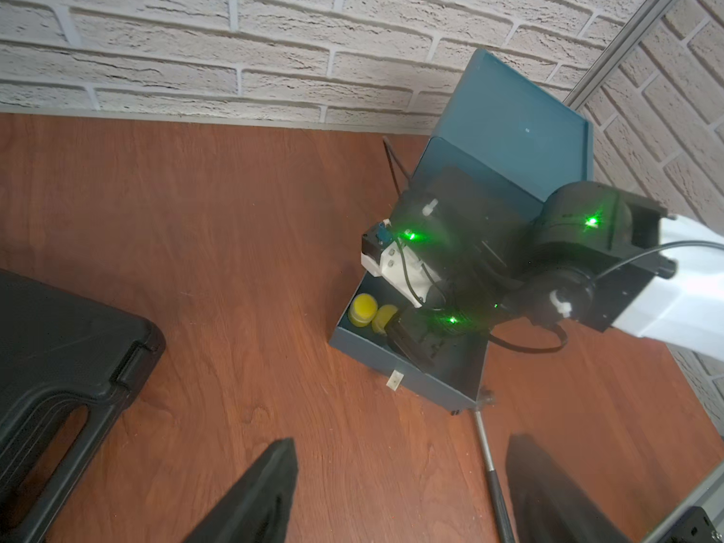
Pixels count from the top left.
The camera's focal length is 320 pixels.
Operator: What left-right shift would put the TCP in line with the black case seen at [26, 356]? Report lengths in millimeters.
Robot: Maybe 301 millimeters to the left.
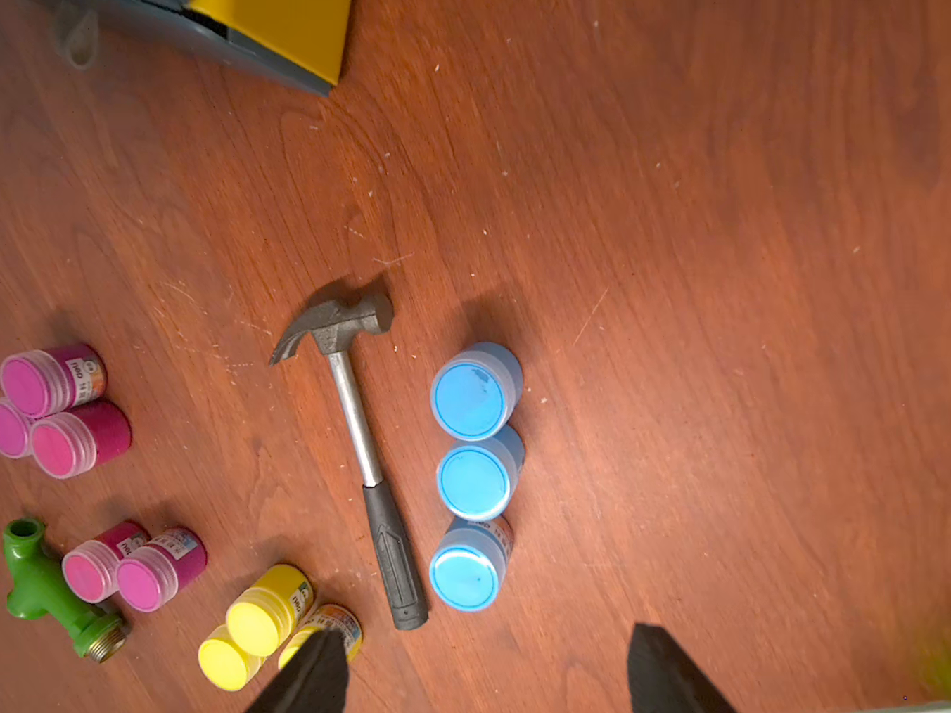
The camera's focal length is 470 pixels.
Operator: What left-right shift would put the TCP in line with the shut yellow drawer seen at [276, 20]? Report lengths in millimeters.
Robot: Maybe 70 millimeters to the left.
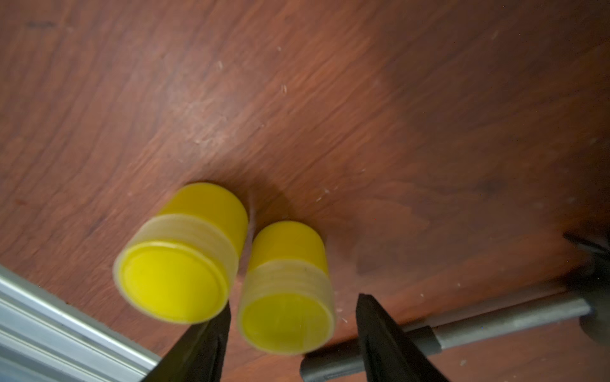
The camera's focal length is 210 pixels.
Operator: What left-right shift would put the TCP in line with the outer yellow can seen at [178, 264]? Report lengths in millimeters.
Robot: Maybe 35 millimeters to the left.
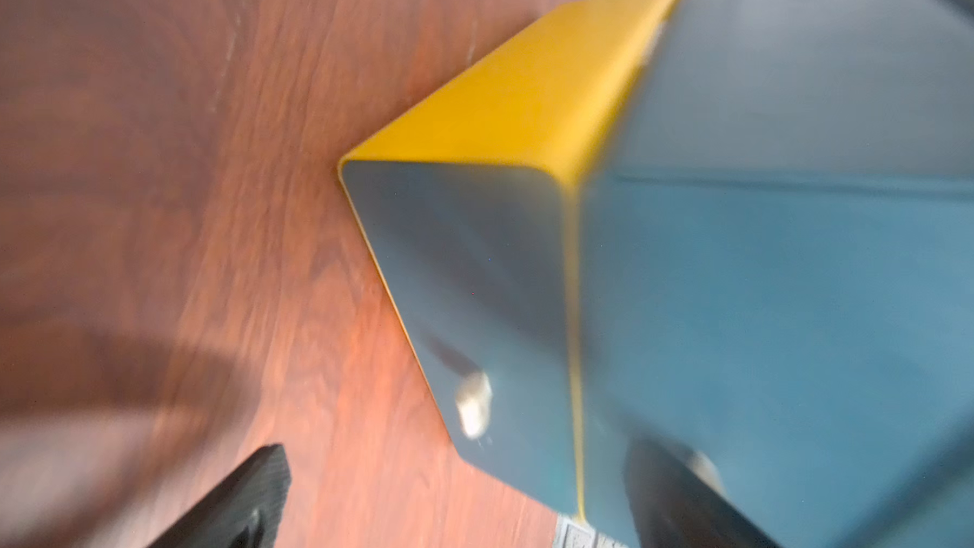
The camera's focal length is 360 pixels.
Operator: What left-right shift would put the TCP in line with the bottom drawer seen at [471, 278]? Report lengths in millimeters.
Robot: Maybe 3 millimeters to the right.
